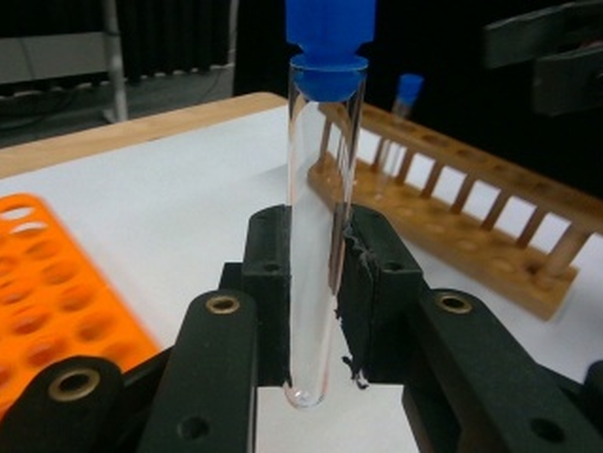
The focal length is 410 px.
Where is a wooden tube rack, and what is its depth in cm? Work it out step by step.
Pixel: (526, 272)
Edge pixels: (453, 264), (496, 160)
Size in the image = √((496 − 453)² + (264 − 160)²) = 113 px
Physical size ≈ 8.8 cm
Depth = focal length × physical size / size in the image = 410 × 8.8 / 113 = 31.9 cm
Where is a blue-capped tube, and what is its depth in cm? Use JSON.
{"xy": [328, 23], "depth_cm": 6.4}
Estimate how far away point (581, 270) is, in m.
0.355
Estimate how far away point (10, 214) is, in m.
0.273
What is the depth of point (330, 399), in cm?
23.1
